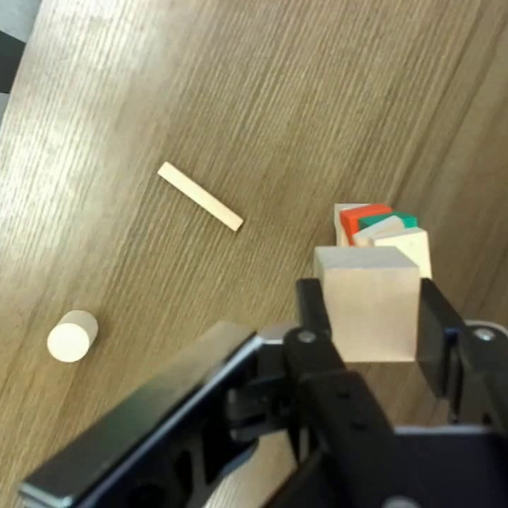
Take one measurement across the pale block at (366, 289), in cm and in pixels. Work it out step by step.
Physical size ≈ 3.8 cm
Edges: (366, 248), (366, 361)
Size in pixels = 361 - 248 = 113 px
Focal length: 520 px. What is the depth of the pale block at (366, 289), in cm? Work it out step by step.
Depth = focal length · physical size / size in pixels = 520 · 3.8 / 113 = 17.5 cm
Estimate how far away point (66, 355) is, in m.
0.368
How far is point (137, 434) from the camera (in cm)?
9.1
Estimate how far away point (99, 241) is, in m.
0.382
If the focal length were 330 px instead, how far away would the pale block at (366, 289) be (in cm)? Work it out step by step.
Depth = focal length · physical size / size in pixels = 330 · 3.8 / 113 = 11.1 cm
